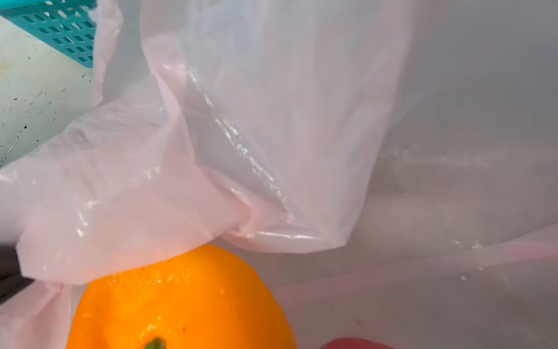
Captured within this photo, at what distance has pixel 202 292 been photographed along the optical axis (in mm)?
90

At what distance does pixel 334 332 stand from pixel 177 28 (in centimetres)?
16.1

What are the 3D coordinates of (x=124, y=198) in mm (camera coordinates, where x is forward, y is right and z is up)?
(86, -38, -6)

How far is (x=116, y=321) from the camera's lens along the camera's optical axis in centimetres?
8.7

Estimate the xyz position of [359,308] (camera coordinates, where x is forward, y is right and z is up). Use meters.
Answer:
(0.196, 0.040, -0.065)

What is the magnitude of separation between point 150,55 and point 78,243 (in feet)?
0.157

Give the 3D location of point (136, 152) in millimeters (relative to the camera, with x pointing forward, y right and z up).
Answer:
(86, -35, 5)

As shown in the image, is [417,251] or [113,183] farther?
[417,251]

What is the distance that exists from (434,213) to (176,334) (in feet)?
0.535

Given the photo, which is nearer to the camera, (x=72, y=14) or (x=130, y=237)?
(x=130, y=237)

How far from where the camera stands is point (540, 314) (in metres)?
0.185

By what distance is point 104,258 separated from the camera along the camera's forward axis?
8.9 cm

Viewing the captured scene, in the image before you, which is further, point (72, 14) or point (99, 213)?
point (72, 14)

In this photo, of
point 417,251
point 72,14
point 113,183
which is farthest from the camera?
point 72,14

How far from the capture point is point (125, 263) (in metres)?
0.091

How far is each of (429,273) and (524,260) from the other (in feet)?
0.126

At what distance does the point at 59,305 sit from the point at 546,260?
0.688 feet

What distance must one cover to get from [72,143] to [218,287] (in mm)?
52

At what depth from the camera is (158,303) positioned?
8.8 cm

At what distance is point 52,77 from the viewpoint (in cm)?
32.4

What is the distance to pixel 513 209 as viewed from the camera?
0.206 metres

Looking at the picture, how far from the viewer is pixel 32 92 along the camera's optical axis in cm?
32.3

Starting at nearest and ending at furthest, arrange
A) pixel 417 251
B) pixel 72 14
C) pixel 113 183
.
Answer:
1. pixel 113 183
2. pixel 417 251
3. pixel 72 14
